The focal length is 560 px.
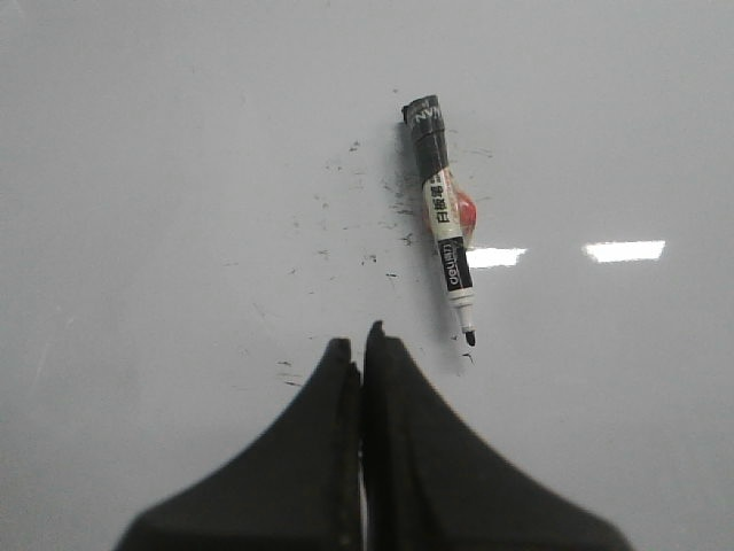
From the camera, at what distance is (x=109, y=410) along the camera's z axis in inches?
13.22

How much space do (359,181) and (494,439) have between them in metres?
0.164

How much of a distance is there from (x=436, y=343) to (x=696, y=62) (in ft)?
0.710

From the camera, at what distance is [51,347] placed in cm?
34.4

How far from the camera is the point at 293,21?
1.136 ft

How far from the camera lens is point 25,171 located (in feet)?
1.175

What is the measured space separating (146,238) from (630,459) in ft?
0.997

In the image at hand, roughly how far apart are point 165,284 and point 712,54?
13.49 inches

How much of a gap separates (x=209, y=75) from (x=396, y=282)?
0.566ft

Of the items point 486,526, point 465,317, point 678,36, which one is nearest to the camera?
point 486,526

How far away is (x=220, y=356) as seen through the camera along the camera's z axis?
33.2 cm

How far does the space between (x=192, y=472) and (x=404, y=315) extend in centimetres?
15.3

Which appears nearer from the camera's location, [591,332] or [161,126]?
[591,332]

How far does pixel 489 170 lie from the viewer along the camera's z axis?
32.7 cm

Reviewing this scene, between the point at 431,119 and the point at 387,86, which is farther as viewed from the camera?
the point at 387,86

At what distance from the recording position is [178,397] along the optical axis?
1.089ft

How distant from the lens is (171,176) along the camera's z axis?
1.135 ft

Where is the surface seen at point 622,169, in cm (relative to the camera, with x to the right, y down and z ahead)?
(14.3, -4.5, 32.0)

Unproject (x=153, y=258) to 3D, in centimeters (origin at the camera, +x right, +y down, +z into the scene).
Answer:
(-13.0, 0.5, 34.2)

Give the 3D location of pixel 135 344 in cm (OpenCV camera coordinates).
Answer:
(-13.9, 5.7, 33.8)

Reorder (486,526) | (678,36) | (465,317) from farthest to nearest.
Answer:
(678,36), (465,317), (486,526)

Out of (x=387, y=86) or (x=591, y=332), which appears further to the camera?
(x=387, y=86)

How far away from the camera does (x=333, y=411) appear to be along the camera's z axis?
0.292ft
